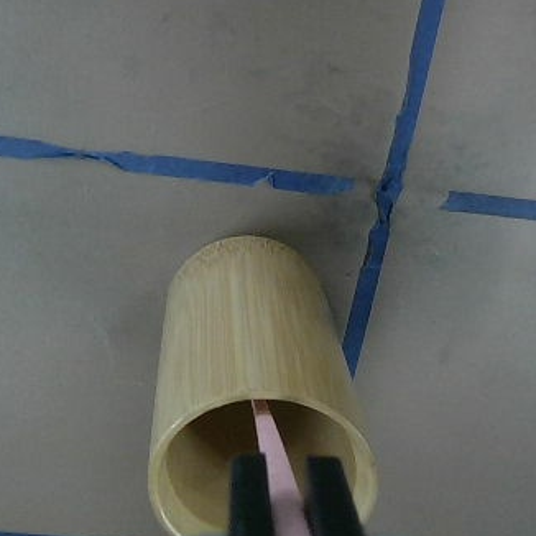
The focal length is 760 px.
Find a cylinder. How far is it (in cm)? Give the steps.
Pixel: (249, 328)
Opposite edges: (157, 392), (347, 373)
Apparent span = √((347 - 157)² + (392 - 373)²) = 191 px
Actual span ≈ 7.1 cm
Distance = focal length · actual span / apparent span = 760 · 7.1 / 191 = 28.3 cm
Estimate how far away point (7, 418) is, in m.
0.41
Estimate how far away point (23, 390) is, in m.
0.40
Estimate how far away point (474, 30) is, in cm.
33.0
